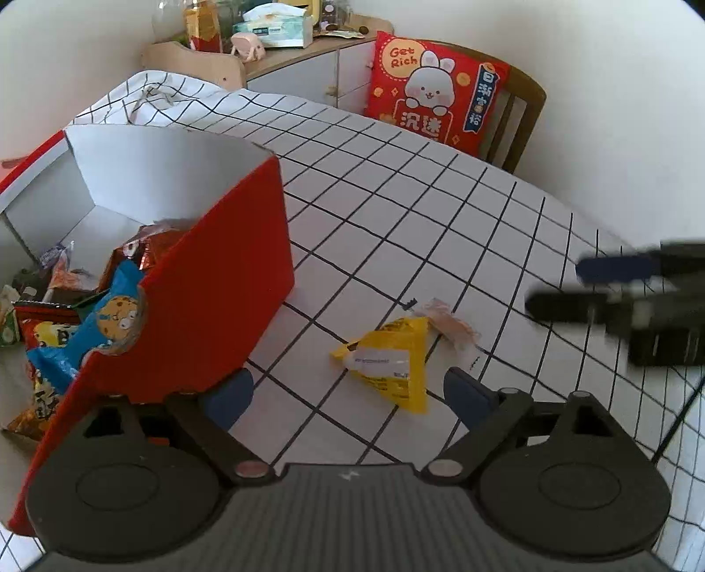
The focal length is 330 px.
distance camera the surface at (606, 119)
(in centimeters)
58.5

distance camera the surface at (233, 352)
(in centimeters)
17.9

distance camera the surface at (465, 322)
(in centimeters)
20.1

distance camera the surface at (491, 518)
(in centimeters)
4.2

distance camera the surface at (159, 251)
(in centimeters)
18.2

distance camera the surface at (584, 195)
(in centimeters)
78.0

